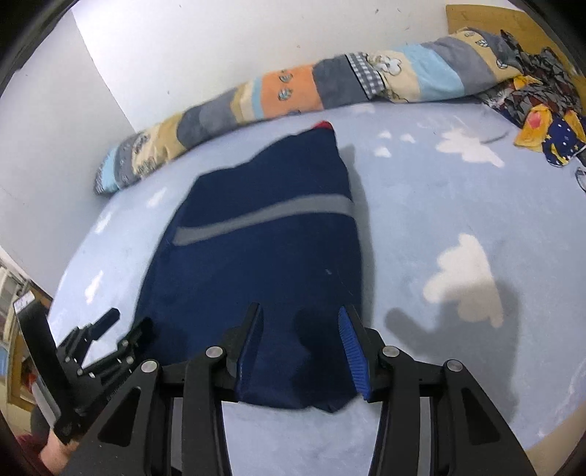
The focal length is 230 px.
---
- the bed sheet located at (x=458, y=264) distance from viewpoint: 176 mm
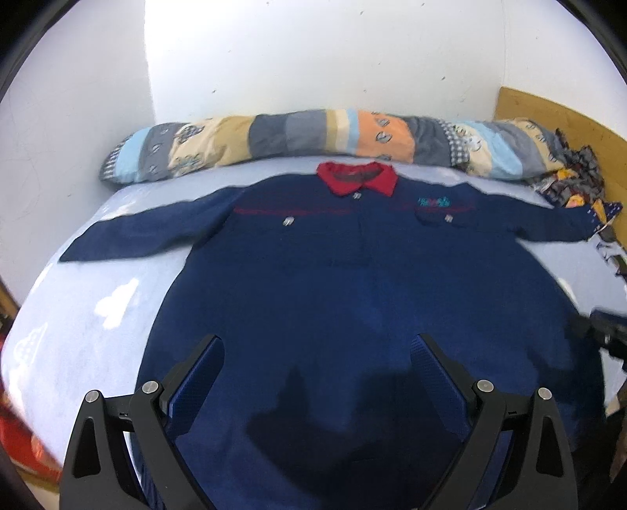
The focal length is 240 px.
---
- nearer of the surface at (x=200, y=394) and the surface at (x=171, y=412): The surface at (x=171, y=412)
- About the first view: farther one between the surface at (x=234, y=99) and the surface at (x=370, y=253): The surface at (x=234, y=99)
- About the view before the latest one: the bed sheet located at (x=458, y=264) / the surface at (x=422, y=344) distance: 87 mm
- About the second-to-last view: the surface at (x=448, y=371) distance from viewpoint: 60 mm
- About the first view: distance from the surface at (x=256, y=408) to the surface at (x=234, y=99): 696 mm
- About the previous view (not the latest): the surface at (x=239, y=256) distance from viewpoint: 207 mm
